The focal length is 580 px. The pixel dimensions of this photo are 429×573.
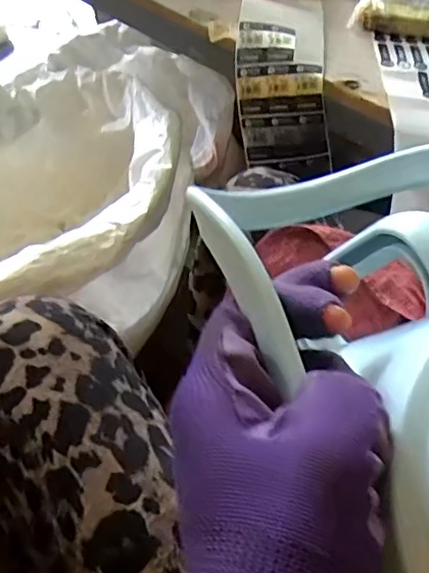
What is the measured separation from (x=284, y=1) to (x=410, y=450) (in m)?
0.647

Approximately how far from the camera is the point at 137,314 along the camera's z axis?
2.079ft

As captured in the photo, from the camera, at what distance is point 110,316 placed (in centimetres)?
61.1

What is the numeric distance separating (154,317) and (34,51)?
134.0cm

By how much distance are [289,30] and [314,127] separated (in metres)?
0.115

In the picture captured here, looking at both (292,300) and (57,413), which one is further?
(57,413)

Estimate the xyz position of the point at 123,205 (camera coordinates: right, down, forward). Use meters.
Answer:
(-0.094, -0.084, 0.602)

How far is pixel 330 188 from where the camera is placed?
32.6cm

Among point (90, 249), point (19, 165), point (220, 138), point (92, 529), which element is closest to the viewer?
point (92, 529)

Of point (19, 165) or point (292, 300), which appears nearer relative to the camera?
point (292, 300)

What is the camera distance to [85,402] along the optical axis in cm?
40.5

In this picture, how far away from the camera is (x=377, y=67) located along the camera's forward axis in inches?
24.43

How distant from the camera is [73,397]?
0.405 metres

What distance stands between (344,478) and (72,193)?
69.4cm

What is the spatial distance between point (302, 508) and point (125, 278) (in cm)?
48.6

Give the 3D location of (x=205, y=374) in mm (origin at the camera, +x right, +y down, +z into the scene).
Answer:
(-3, 29, 195)

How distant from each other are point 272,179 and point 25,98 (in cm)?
37.6

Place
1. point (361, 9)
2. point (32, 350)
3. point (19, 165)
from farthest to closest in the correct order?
point (19, 165) > point (361, 9) > point (32, 350)

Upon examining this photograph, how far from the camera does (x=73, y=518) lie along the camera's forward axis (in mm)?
381

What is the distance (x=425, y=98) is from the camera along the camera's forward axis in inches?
22.94

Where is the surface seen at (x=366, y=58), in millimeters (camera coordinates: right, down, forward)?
(171, -256, 633)

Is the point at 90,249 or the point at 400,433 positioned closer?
the point at 400,433

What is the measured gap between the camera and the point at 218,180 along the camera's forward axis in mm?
1011
